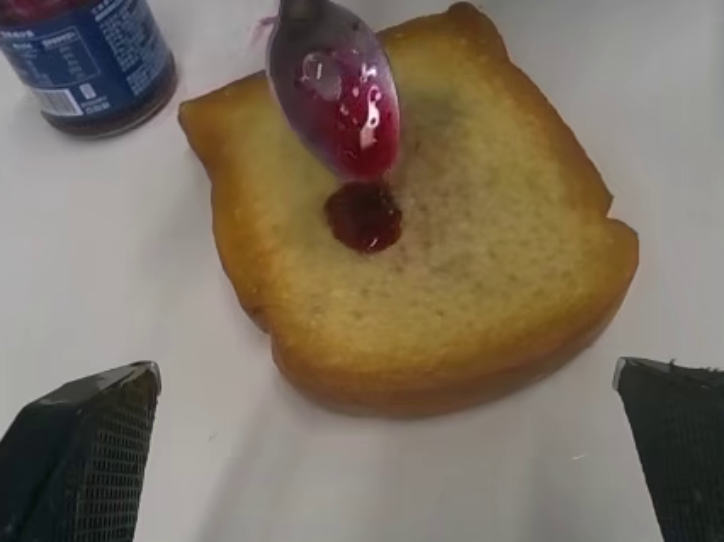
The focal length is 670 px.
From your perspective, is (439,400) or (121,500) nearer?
(121,500)

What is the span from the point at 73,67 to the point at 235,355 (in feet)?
0.415

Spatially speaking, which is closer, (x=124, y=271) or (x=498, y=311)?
(x=498, y=311)

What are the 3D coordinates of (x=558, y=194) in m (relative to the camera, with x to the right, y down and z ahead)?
(0.052, -0.020, 0.184)

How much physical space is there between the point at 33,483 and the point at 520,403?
0.436ft

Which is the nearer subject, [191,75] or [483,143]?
[483,143]

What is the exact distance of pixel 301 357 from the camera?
16.4 centimetres

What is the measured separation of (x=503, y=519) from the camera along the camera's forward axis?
0.154 meters

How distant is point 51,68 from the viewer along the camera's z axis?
9.36 inches

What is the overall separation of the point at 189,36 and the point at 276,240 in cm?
15.5

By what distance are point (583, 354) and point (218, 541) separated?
0.106 m

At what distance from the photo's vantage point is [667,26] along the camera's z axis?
252 mm

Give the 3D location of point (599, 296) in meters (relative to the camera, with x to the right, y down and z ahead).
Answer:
(0.058, 0.007, 0.166)

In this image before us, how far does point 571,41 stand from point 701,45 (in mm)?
43

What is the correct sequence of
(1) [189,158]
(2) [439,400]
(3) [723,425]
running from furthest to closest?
(1) [189,158]
(2) [439,400]
(3) [723,425]

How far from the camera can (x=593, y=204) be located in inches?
7.08

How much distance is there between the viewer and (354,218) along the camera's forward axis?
0.187 meters

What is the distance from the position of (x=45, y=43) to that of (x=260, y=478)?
0.548 ft

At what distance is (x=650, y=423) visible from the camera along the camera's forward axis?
0.094 m

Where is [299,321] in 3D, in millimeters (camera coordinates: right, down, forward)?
(-16, 13, 170)

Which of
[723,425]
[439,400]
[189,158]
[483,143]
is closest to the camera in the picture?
[723,425]

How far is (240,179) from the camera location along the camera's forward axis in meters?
0.205

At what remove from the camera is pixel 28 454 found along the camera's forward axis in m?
0.065
